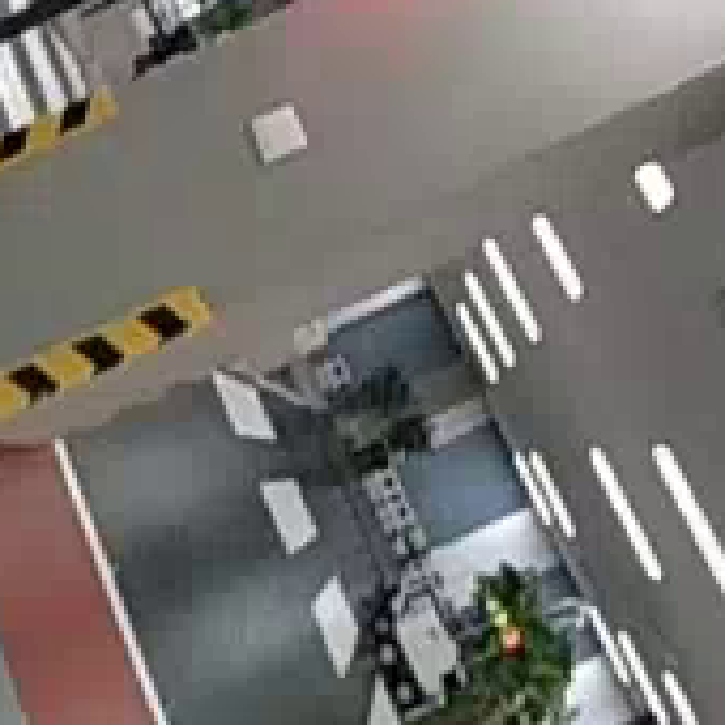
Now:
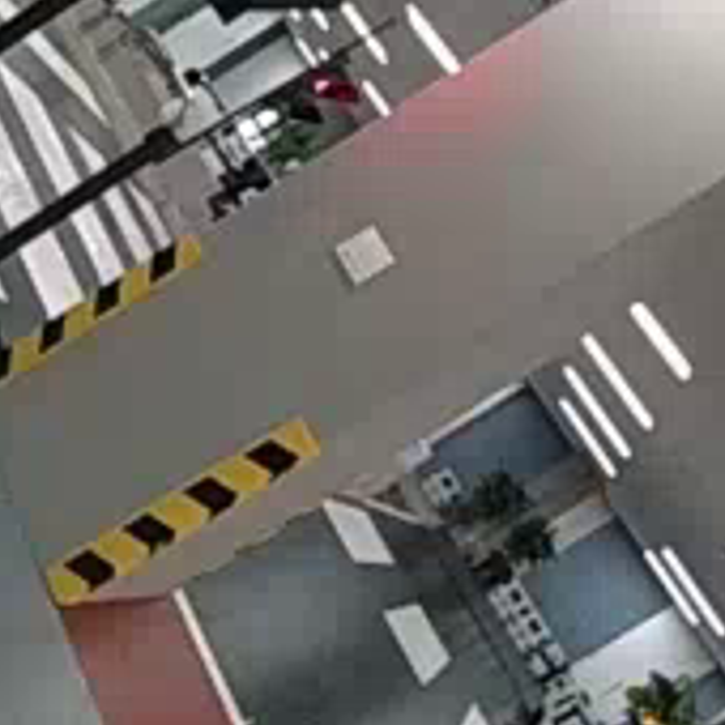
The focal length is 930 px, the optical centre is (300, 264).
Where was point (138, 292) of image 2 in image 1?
[45, 142]
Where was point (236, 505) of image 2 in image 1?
[122, 364]
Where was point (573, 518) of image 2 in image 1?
[452, 417]
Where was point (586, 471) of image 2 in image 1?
[472, 375]
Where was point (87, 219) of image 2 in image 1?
[1, 60]
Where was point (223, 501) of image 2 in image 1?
[110, 359]
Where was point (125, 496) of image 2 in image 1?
[13, 348]
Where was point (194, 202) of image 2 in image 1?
[117, 59]
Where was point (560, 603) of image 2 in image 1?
[429, 493]
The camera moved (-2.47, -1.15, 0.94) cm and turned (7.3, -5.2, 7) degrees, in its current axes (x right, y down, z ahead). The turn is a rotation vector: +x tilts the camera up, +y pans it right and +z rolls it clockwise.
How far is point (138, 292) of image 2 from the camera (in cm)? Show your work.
In image 1: (45, 142)
Lens distortion: small
With the camera's turn undone = (45, 142) rotated by (-7.3, 5.2, -7) degrees = (130, 288)
Parallax in x = 130 - 138 = -8 px, too small to triangulate
Estimated depth: about 262.6 cm
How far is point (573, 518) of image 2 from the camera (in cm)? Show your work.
In image 1: (452, 417)
Lens distortion: small
With the camera's turn undone = (452, 417) rotated by (-7.3, 5.2, -7) degrees = (572, 520)
Parallax in y = 520 - 518 = 2 px, too small to triangulate
Estimated depth: about 1208.8 cm
